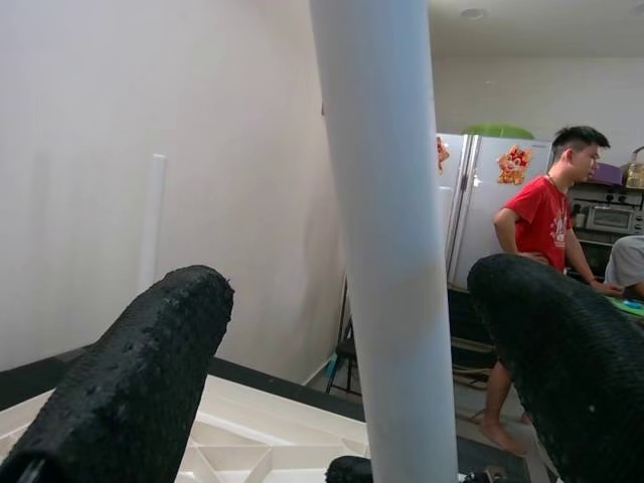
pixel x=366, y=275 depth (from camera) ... 0.085 meters.
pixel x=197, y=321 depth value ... 0.080 meters.
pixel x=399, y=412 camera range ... 0.092 meters.
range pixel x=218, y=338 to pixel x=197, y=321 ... 0.015 meters.
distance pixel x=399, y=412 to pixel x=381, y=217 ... 0.046 meters.
